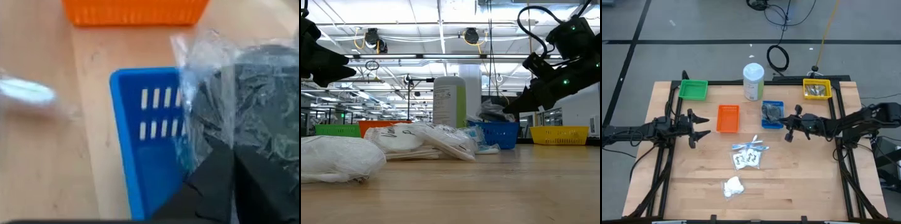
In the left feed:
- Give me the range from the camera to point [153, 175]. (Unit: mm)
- The camera is 189mm from point [153, 175].
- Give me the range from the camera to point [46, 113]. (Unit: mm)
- The camera is 223mm from point [46, 113].
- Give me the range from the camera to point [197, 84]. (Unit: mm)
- The camera is 153mm from point [197, 84].
